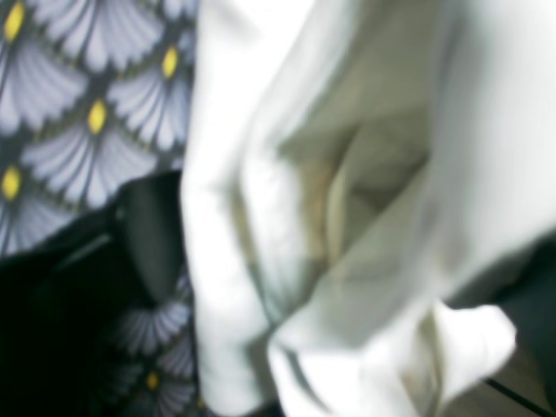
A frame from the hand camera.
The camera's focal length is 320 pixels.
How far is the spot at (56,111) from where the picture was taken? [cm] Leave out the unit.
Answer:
8.9
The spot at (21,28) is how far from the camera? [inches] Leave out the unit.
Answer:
3.2
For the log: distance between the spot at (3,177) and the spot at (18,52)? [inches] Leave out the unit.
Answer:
1.2
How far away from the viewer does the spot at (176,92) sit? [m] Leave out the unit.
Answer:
0.095
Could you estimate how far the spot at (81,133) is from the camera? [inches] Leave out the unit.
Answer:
3.6
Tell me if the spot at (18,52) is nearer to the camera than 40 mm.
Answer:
No
